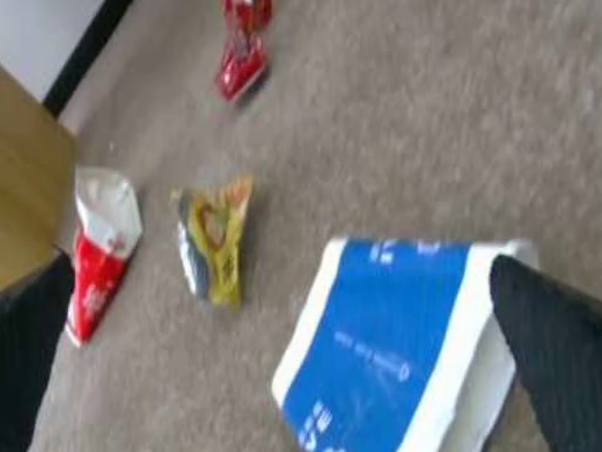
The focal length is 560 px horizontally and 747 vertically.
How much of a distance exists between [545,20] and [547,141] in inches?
2.61

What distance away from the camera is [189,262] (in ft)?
1.319

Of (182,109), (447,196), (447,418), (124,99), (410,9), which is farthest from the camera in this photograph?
(124,99)

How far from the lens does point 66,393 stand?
1.777 feet

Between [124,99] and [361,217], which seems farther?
[124,99]

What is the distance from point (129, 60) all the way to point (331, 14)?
0.603 m

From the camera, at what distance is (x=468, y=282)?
0.258 metres

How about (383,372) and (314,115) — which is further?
(314,115)

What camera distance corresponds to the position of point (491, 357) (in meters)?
0.245

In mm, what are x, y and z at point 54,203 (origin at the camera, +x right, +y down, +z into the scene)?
(-421, -30, 931)

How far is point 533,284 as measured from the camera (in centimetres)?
11.9

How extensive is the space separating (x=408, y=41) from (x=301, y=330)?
17.8 cm

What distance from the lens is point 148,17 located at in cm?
102.4

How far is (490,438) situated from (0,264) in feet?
2.385

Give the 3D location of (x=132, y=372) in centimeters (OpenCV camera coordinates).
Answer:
(-14.5, 9.4, 46.9)

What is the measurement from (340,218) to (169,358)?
0.167 m

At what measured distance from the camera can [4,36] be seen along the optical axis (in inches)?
48.13

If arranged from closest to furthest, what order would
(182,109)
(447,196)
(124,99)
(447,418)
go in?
1. (447,418)
2. (447,196)
3. (182,109)
4. (124,99)

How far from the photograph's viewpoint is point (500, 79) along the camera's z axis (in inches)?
12.96

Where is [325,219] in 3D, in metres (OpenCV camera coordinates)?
(0.015, -0.003, 0.380)

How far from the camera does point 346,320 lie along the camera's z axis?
299 millimetres

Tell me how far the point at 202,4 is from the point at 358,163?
0.496 m

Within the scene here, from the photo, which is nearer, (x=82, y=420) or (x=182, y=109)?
(x=82, y=420)
